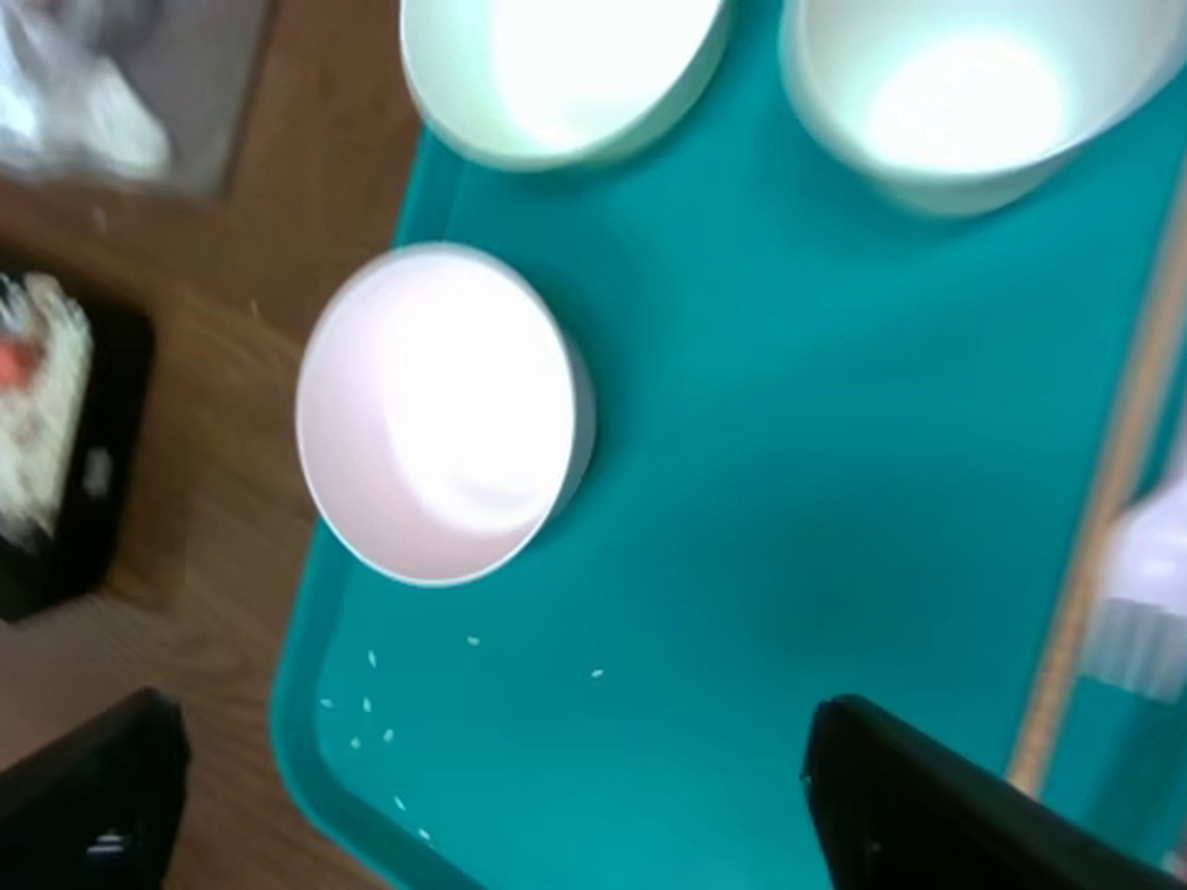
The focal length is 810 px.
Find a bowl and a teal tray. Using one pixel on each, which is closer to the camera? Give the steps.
Bowl: at (443, 384), depth ≈ 32.4 cm
Teal tray: at (856, 357), depth ≈ 25.7 cm
Depths: 25.7 < 32.4
Closer to the camera: teal tray
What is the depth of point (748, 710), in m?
0.28
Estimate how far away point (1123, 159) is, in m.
0.22
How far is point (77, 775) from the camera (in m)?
0.07
